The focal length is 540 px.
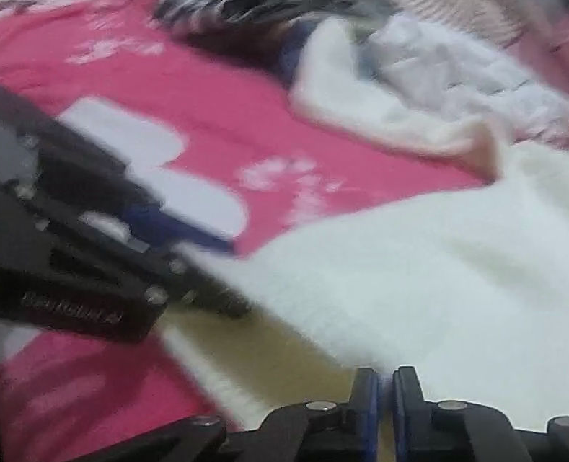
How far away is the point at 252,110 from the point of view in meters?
0.47

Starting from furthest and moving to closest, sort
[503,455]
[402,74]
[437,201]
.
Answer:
[402,74] > [437,201] > [503,455]

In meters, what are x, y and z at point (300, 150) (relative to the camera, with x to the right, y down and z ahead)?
(0.011, -0.061, 0.406)

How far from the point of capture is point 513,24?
78.6cm

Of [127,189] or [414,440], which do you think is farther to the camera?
[127,189]

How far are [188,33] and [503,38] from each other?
504 mm

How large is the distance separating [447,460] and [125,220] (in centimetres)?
17.4

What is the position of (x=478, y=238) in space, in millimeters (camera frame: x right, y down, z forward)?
(119, 4, 316)

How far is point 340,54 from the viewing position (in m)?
0.53

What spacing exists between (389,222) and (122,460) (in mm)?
252

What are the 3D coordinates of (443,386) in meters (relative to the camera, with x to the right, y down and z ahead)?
(0.061, 0.061, 0.198)

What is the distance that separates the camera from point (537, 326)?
24.8 centimetres

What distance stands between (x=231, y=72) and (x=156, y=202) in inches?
14.26

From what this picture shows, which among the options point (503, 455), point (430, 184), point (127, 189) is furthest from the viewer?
point (430, 184)

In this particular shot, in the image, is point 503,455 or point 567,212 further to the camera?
point 567,212

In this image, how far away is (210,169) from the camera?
350 mm

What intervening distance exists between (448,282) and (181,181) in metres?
0.17

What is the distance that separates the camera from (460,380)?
205mm

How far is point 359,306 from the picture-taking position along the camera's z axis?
9.27 inches

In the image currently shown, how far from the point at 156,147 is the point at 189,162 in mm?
30

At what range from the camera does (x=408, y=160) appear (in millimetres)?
455

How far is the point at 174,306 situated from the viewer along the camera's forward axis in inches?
7.75

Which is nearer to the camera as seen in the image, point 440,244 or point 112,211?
point 112,211
